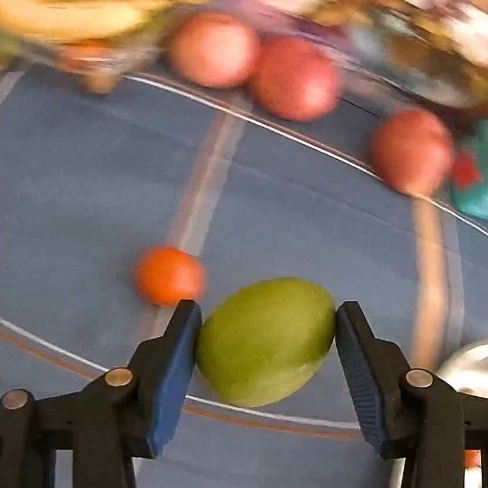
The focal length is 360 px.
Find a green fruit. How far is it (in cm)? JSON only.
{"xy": [265, 342], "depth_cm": 9.8}
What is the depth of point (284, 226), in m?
0.27
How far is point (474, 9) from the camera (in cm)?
26.4
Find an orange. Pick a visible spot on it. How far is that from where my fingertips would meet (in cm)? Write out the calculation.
Where the fingertips would meet: pixel (262, 306), depth ≈ 13.1 cm
Orange: pixel (171, 275), depth ≈ 19.9 cm
Ahead = object depth - fingertip depth = 19.9 - 13.1 = 6.8 cm
Right of the fingertips ≈ -5.2 cm
Down from the fingertips ≈ 0.1 cm
Total distance = sqrt(ahead^2 + right^2 + down^2) = sqrt(6.8^2 + (-5.2)^2 + 0.1^2) = 8.6 cm
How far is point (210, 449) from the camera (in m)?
0.18
